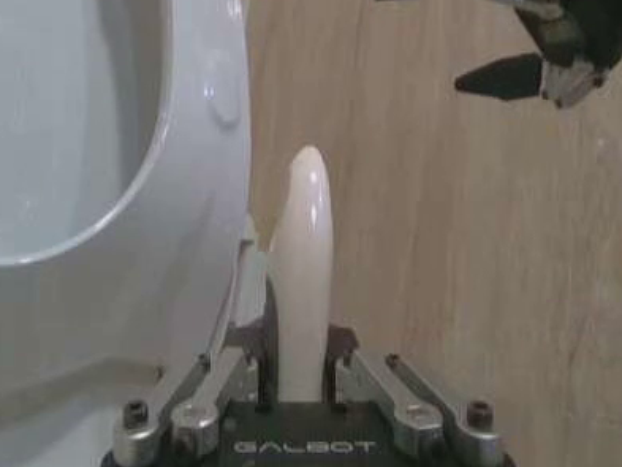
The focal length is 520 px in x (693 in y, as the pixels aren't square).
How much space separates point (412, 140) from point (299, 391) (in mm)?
558

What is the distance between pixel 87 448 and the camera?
362mm

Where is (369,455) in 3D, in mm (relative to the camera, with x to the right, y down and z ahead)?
(13, 37, 121)

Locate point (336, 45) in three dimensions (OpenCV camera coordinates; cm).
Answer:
(3.8, -22.1, 79.7)

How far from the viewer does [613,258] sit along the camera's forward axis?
533 mm

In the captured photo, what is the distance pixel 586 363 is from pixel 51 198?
1.649 feet

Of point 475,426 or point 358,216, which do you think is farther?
point 358,216

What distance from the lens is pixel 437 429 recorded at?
0.405ft

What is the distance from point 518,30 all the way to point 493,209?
0.175 metres

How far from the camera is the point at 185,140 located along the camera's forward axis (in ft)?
1.175

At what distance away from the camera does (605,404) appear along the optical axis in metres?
0.516

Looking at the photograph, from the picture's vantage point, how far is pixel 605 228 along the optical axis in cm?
54.2

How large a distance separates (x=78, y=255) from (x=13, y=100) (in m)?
0.124

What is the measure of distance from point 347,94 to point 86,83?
43.5 centimetres

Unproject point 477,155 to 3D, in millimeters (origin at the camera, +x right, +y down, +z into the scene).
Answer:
(198, -71, 631)

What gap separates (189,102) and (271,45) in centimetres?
55.0

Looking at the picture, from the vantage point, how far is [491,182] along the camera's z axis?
0.616 m

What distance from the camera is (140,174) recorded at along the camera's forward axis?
337mm

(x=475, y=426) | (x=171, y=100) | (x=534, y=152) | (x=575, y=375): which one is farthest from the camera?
(x=534, y=152)

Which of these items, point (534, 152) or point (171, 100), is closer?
point (171, 100)

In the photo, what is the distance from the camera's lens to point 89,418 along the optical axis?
363 millimetres

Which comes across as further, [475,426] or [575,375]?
[575,375]

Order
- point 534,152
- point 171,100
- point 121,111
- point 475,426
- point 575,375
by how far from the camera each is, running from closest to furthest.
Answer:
point 475,426 < point 171,100 < point 121,111 < point 575,375 < point 534,152
